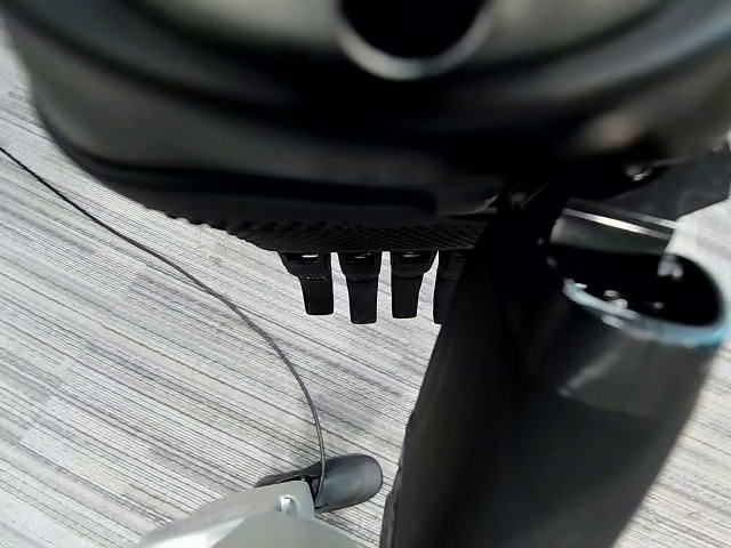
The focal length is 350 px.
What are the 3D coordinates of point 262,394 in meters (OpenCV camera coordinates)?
(-0.203, 0.181, 0.587)

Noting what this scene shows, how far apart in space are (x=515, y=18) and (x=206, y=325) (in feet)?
2.157

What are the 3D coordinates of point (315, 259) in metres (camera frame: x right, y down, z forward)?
(-0.025, -0.010, 0.131)

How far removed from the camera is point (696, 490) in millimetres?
579

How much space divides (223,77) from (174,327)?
662 mm

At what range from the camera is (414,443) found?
7.3 centimetres

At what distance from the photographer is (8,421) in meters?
0.559

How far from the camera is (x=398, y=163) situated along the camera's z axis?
0.053 metres

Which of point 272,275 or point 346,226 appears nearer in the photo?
point 346,226

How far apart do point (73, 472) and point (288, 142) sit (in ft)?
2.513

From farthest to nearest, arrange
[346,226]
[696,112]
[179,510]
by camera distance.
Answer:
[179,510], [346,226], [696,112]

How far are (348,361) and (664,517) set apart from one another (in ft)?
1.912

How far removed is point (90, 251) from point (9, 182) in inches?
8.92

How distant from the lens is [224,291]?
2.032 feet

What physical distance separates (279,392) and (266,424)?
54mm

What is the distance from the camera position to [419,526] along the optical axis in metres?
0.072

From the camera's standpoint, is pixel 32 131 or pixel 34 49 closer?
pixel 34 49

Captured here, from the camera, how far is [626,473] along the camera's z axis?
4.9 centimetres

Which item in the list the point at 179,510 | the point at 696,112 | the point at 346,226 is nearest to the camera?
the point at 696,112

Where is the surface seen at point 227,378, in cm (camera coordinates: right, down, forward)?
(-26.3, 15.5, 59.0)

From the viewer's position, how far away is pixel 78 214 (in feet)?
2.106

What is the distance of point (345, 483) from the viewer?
54.0 centimetres

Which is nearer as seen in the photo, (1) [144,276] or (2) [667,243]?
(2) [667,243]
